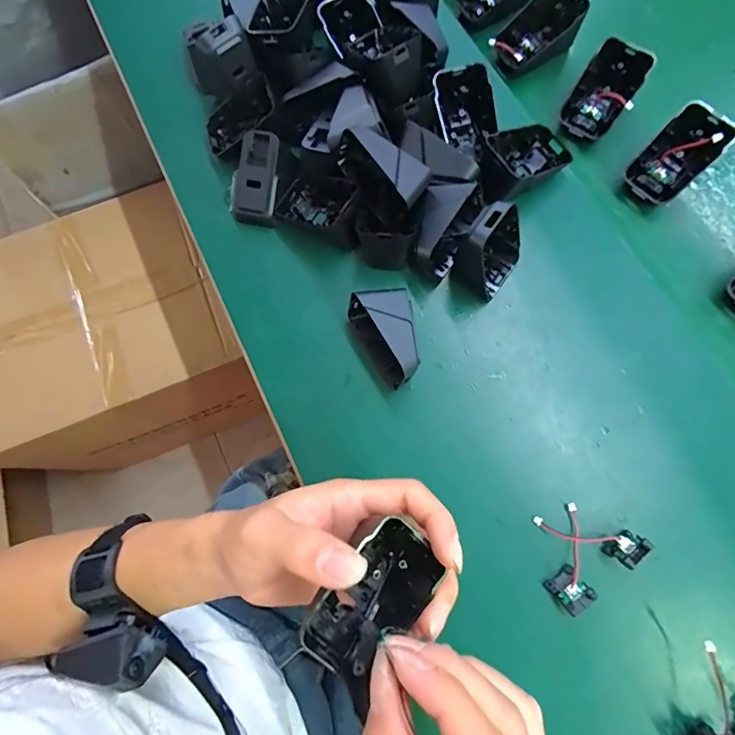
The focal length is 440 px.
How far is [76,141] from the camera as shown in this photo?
2.194 ft

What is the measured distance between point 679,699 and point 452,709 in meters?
0.21

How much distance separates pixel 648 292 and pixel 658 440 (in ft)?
0.37

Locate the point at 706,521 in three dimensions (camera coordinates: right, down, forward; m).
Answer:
(0.220, 0.100, 0.287)

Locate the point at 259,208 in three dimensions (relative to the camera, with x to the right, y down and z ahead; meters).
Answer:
(-0.087, -0.127, 0.354)

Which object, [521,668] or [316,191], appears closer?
[521,668]

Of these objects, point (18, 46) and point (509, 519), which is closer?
point (509, 519)

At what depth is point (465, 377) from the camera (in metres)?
0.32

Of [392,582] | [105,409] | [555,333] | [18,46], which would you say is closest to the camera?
[392,582]

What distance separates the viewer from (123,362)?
0.70 meters

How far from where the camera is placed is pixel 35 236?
2.536 feet

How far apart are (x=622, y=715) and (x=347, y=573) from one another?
21.9 centimetres

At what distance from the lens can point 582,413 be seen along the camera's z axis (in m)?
0.31

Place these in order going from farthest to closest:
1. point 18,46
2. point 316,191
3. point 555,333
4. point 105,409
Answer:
point 18,46, point 105,409, point 316,191, point 555,333

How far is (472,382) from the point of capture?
32.2cm

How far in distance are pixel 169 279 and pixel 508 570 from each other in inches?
26.34

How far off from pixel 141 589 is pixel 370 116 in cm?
35.9

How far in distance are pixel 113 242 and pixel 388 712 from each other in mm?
880

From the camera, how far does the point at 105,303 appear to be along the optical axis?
2.390 ft

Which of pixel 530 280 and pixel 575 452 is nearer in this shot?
pixel 575 452

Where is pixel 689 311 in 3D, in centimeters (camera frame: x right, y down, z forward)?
(24.1, -4.2, 33.2)

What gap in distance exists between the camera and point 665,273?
1.123 ft

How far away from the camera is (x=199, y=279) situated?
28.14 inches
